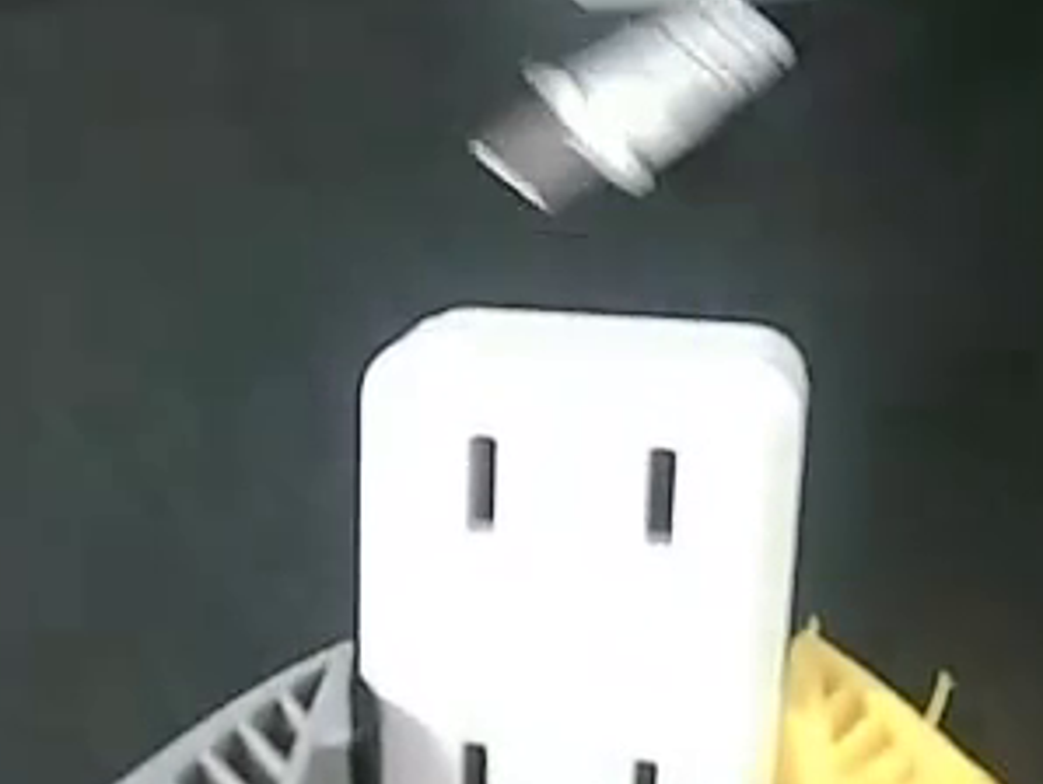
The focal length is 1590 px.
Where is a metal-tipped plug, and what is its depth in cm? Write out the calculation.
Position in the image: (638, 99)
Endpoints: (519, 191), (739, 1)
Size in the image = √((739 − 519)² + (191 − 1)²) = 291 px
Physical size ≈ 5.2 cm
Depth = focal length × physical size / size in the image = 1590 × 5.2 / 291 = 28.4 cm
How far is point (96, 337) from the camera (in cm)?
32.1
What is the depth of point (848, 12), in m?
0.29
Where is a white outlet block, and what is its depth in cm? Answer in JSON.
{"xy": [575, 572], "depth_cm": 12.2}
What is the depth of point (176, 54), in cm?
31.9
